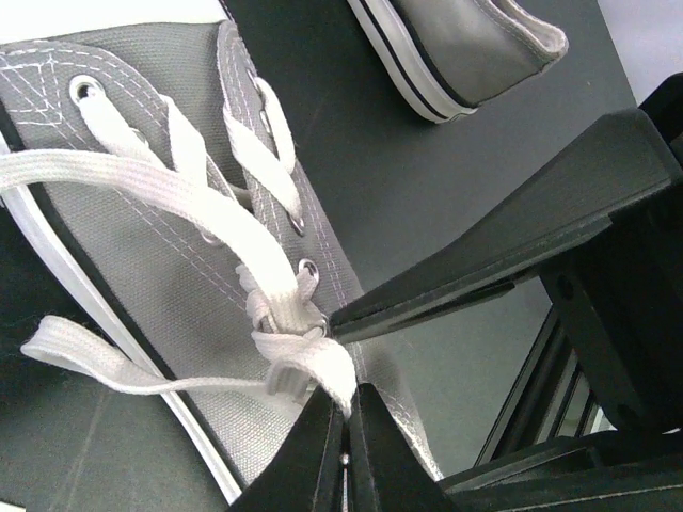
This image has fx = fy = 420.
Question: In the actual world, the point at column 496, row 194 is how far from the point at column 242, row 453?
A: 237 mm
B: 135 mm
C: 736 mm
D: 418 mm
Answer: A

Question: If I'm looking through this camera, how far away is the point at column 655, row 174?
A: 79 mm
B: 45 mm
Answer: A

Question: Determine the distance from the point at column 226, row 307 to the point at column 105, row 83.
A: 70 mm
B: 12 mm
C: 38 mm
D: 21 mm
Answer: A

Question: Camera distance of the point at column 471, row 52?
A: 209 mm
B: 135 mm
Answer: A

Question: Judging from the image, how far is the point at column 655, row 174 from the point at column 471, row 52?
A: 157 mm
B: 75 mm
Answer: A

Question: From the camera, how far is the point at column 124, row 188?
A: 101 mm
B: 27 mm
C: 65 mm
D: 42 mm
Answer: A

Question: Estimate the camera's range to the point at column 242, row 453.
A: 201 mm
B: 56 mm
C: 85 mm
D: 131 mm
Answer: D

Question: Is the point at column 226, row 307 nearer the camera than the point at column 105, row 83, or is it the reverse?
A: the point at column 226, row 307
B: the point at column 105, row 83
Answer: B

